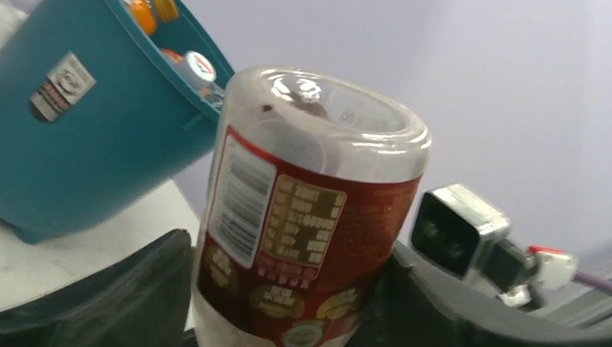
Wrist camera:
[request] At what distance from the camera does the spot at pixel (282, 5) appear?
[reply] Approx. 844 millimetres
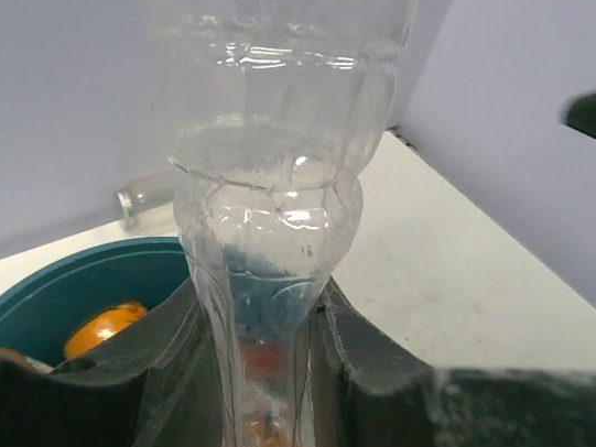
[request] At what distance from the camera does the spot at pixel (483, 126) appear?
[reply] Approx. 860 millimetres
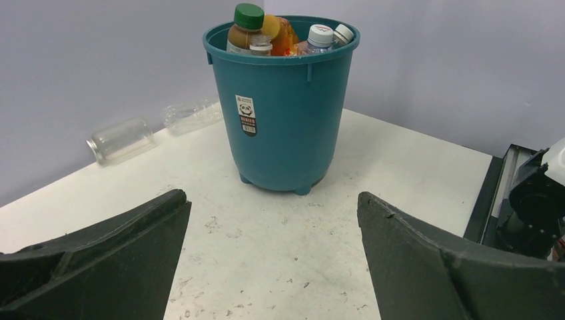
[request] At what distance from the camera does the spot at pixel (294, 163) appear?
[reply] Approx. 476 millimetres
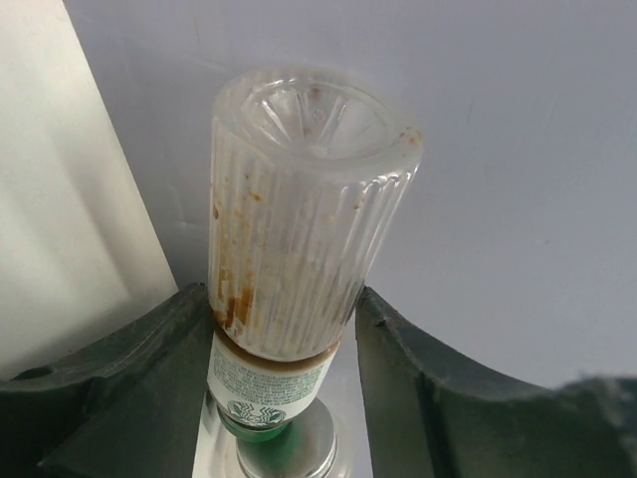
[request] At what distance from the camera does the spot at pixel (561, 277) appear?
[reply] Approx. 169 millimetres
